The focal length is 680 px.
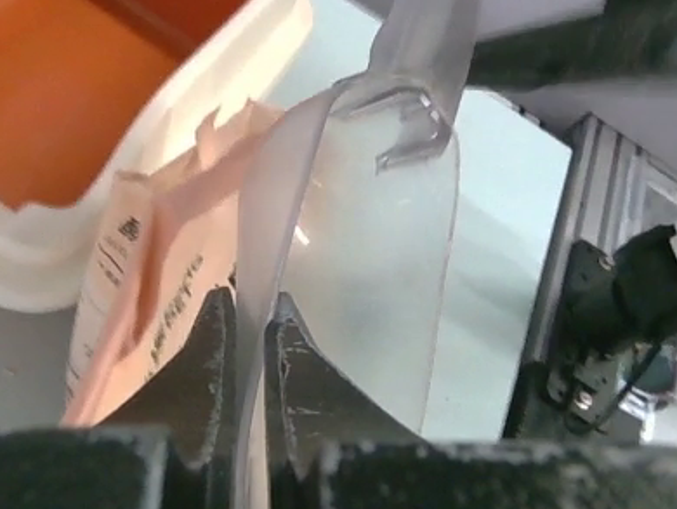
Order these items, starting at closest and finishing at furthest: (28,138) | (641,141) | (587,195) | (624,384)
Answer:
(28,138) → (624,384) → (587,195) → (641,141)

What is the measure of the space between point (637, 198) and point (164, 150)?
632mm

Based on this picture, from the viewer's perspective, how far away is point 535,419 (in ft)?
2.027

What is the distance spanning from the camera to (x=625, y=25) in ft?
0.601

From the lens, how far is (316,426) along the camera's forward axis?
80 mm

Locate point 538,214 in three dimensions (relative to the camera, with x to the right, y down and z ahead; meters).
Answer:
(0.213, -0.044, 0.755)

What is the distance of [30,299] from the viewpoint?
368mm

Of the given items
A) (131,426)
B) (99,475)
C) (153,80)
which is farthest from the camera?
(153,80)

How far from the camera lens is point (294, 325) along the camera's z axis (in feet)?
0.400

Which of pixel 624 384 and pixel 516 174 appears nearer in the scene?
pixel 624 384

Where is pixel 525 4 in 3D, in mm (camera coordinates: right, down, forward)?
(215, -290, 796)

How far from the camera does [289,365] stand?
10.2 cm

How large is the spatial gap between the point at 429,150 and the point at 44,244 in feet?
0.911

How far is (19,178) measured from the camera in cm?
50.2

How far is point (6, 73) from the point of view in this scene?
1.760 feet

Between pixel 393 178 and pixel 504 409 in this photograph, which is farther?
pixel 504 409

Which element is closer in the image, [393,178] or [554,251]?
[393,178]

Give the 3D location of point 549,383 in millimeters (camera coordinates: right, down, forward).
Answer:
(186, 114, 637)

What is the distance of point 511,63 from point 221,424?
0.169m

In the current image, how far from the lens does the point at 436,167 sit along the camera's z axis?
183 mm

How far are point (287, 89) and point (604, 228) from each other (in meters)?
0.386

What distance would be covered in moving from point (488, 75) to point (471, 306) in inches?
17.76
